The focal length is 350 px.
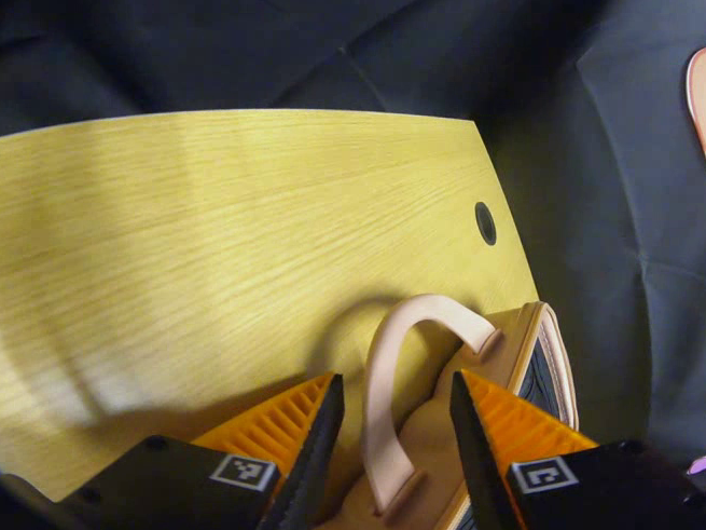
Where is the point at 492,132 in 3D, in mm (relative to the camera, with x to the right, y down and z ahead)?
(185, -204, 403)

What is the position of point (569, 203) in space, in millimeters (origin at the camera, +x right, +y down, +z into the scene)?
(290, -90, 386)

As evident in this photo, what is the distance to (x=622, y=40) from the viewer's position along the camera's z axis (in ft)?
0.763

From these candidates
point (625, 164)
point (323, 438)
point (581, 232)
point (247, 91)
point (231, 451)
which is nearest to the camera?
point (231, 451)

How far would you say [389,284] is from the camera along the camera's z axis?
19.7cm

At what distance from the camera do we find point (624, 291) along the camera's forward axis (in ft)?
1.275

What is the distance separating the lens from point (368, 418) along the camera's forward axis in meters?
0.129

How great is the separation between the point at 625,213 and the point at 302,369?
449mm

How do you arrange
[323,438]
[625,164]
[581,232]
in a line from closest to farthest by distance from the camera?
[323,438] < [625,164] < [581,232]

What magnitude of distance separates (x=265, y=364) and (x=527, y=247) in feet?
1.446

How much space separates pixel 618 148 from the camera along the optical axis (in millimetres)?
312

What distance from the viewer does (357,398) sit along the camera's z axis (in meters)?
0.160

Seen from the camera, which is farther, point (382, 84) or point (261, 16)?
point (382, 84)

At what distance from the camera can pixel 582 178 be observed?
1.179 feet

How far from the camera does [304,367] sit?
0.141 meters

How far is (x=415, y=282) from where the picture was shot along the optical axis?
218 millimetres

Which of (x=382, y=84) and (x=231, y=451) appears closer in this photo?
(x=231, y=451)

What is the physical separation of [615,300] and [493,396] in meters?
0.450

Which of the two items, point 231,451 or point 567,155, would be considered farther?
point 567,155

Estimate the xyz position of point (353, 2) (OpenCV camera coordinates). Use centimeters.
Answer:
(-2.0, -38.7, 32.5)

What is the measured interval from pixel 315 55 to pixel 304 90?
0.083 meters

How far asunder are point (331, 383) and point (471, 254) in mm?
217

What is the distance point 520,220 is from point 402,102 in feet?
0.873
